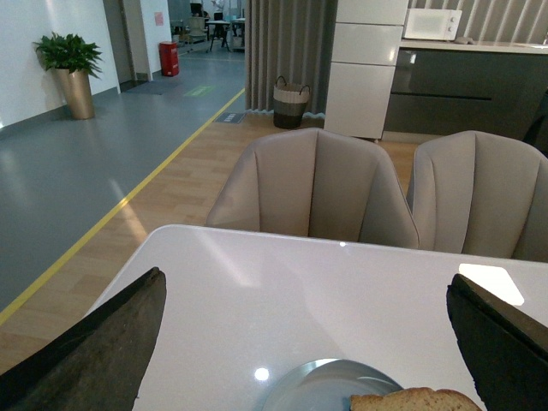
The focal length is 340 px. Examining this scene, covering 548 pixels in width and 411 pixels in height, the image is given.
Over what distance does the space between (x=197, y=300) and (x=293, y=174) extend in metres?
0.364

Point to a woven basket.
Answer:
(291,102)

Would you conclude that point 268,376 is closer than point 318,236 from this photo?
Yes

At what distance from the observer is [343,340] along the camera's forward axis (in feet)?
1.672

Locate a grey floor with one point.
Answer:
[60,171]

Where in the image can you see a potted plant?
(71, 64)

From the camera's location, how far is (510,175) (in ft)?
2.694

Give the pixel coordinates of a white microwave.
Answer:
[432, 22]

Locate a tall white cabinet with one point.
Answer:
(364,69)

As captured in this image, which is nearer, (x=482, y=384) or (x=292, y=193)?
(x=482, y=384)

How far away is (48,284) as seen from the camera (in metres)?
1.577

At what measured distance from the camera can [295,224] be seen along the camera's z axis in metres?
0.835

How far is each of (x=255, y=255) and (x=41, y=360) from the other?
25.39 inches

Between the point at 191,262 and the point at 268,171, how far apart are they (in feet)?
0.894

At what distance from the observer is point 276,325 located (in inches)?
21.10

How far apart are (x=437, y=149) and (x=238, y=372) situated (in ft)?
2.225

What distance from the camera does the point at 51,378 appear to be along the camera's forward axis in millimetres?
60

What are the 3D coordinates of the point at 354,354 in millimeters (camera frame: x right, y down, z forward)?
(115, 206, 486)

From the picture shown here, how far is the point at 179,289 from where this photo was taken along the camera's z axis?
1.981 ft

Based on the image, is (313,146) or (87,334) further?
(313,146)

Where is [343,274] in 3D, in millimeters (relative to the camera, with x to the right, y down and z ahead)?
(135, 123, 657)

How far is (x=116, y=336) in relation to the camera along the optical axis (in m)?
0.073
